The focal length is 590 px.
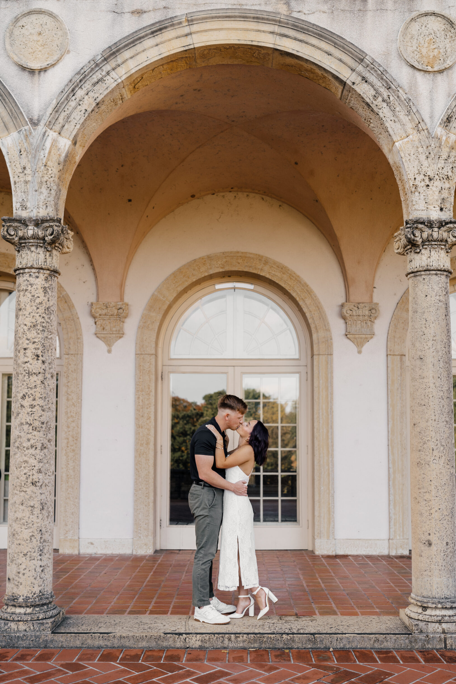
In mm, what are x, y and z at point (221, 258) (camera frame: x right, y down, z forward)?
(-83, -1033, 7349)

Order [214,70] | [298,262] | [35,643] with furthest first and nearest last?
[298,262] > [214,70] > [35,643]

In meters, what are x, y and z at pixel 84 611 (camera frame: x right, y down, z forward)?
(-1.13, 2.11, 4.64)

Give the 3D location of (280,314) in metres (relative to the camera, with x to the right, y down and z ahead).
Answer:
(0.68, -0.35, 7.64)

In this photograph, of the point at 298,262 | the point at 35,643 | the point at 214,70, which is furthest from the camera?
the point at 298,262

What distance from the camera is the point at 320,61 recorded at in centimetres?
462

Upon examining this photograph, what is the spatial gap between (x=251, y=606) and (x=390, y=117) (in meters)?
3.86

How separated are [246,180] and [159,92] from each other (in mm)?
2081

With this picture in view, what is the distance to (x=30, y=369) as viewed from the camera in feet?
14.3

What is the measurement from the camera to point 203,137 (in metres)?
6.43

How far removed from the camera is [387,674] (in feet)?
11.9

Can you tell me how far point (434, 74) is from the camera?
4547 mm

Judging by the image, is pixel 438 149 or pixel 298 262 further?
pixel 298 262

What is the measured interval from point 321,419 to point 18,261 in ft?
13.2

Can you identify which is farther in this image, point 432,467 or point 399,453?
point 399,453

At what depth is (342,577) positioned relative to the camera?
5784 millimetres

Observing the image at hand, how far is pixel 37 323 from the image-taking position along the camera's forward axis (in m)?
4.39

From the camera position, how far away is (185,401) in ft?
24.6

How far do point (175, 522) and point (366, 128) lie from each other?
496cm

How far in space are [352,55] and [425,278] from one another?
181cm

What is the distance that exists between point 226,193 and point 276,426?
299 cm

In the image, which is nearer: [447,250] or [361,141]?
[447,250]

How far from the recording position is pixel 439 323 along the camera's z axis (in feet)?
14.3
